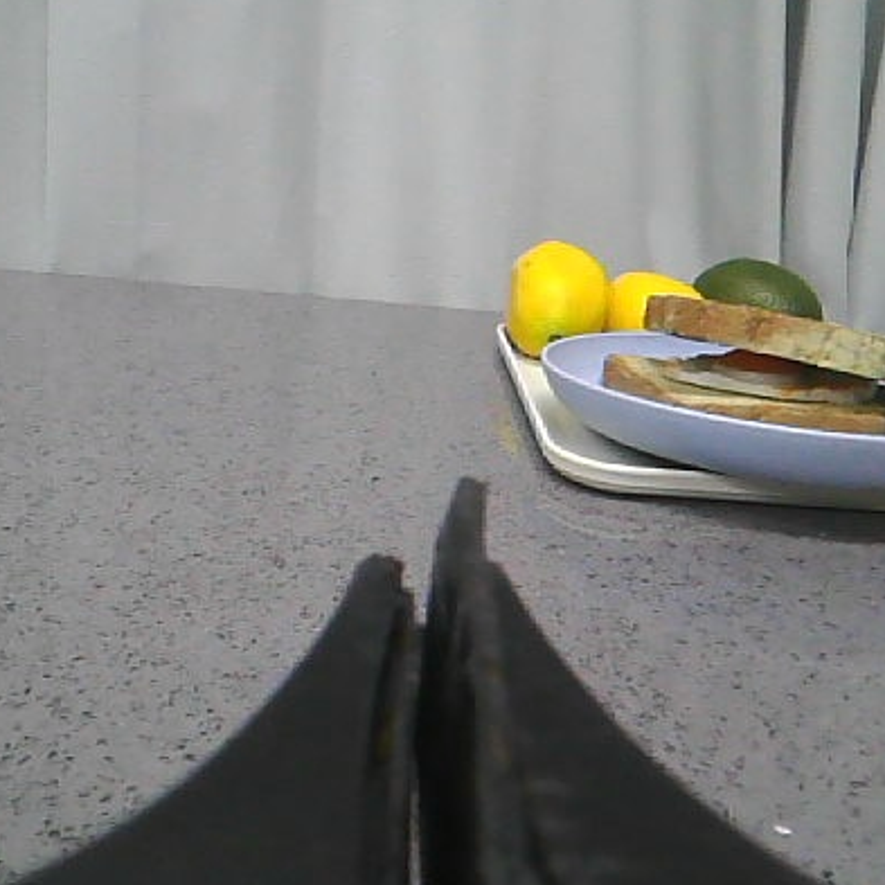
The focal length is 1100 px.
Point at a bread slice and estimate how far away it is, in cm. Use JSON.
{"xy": [827, 345], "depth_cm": 48.8}
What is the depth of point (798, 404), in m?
0.504
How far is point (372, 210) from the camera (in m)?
0.780
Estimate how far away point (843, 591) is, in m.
0.404
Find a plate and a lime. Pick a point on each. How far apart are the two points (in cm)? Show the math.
Plate: at (672, 435), depth ≈ 45.1 cm
Lime: at (742, 280), depth ≈ 67.3 cm
Offset across the image ≈ 12.3 cm
Depth offset = 67.3 - 45.1 = 22.2 cm
Straight-line distance = sqrt(offset across the image^2 + depth offset^2) = sqrt(12.3^2 + 22.2^2) = 25.4 cm
